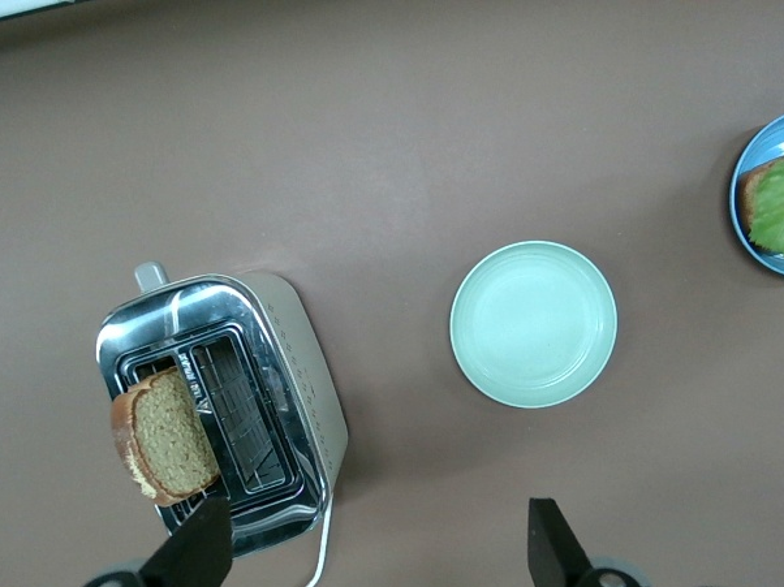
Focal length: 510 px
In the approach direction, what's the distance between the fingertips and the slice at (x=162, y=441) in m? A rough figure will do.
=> About 0.24 m
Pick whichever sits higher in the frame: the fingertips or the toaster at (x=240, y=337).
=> The toaster at (x=240, y=337)
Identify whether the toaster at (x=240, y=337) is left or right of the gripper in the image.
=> Left
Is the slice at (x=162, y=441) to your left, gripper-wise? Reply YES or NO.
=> YES
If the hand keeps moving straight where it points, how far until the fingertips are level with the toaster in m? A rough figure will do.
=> About 0.27 m
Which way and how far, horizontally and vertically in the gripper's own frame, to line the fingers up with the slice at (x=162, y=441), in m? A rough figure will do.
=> 0.19 m left, 0.06 m down
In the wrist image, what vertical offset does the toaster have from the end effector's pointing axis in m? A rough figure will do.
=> 0.02 m up
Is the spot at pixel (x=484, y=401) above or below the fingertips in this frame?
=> Above
